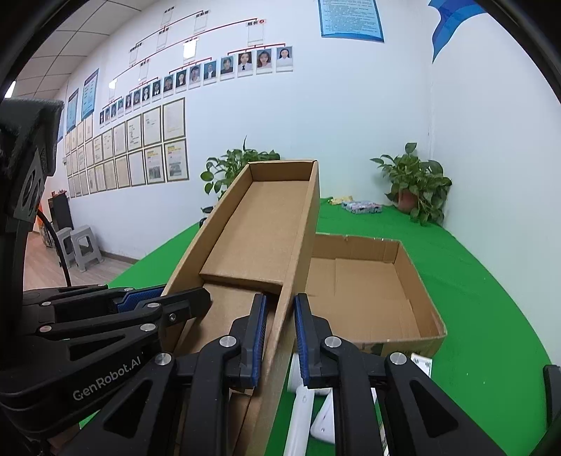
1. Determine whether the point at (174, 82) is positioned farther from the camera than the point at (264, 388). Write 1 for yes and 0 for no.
1
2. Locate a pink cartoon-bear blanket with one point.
No pink cartoon-bear blanket in view, so I can't say.
